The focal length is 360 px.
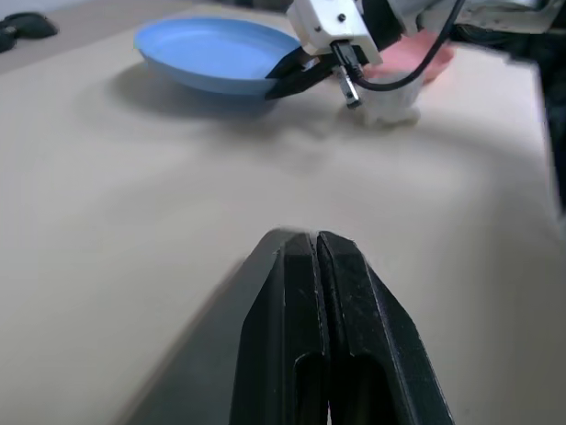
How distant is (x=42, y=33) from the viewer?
19.83 inches

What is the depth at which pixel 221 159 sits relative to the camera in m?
0.305

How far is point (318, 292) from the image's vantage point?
0.226ft

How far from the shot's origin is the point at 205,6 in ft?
2.369

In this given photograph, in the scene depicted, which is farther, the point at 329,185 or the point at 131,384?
the point at 329,185

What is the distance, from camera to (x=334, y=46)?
0.909 feet

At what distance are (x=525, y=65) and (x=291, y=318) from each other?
2.107 feet

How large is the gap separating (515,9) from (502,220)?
0.530 feet

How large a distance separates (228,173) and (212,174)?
1.2 centimetres

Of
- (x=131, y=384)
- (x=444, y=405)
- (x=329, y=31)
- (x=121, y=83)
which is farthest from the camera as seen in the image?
(x=121, y=83)

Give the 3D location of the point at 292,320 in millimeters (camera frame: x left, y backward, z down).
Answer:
(-2, -62, 18)

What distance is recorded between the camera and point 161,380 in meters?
0.166

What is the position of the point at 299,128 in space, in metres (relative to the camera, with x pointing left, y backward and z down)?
(-0.016, -0.351, -0.081)

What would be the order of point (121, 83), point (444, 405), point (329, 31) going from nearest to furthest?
1. point (444, 405)
2. point (329, 31)
3. point (121, 83)

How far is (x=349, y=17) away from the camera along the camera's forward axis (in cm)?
27.2

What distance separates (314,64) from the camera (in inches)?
12.42

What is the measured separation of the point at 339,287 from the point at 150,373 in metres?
0.138

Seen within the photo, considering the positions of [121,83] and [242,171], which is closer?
[242,171]

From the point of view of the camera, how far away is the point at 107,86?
39.5 centimetres

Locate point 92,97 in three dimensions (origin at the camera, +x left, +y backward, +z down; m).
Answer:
(0.199, -0.374, -0.121)

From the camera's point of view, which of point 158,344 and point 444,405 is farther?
point 158,344

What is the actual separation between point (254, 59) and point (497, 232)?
304mm

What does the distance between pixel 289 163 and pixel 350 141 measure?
7.0 centimetres
